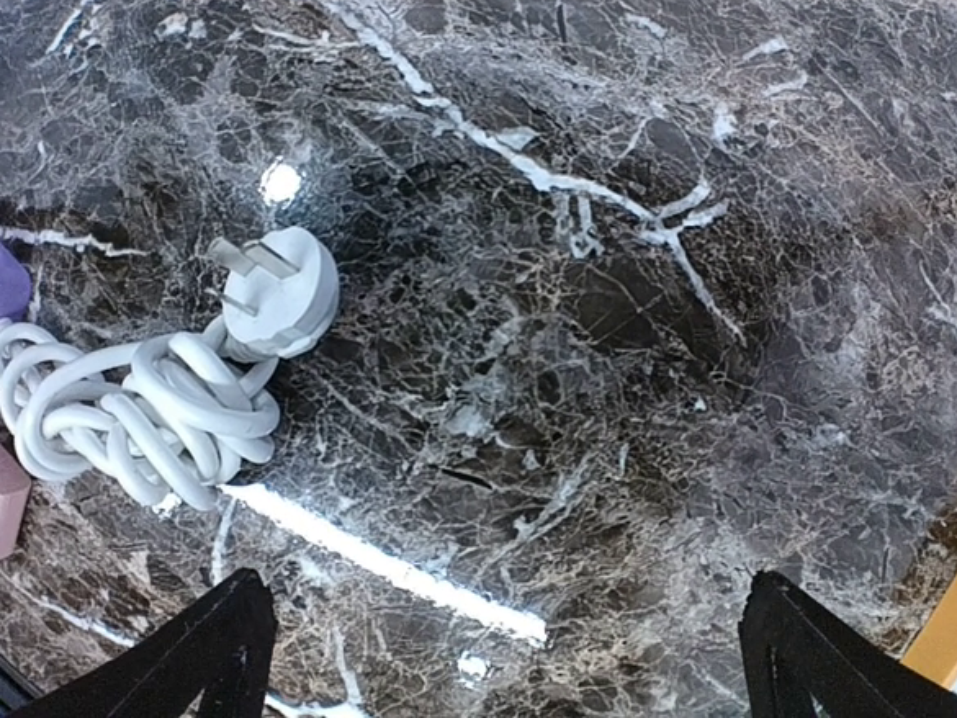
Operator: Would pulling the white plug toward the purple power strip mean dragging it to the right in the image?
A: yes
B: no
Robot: B: no
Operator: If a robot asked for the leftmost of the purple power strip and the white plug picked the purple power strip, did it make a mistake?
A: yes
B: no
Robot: B: no
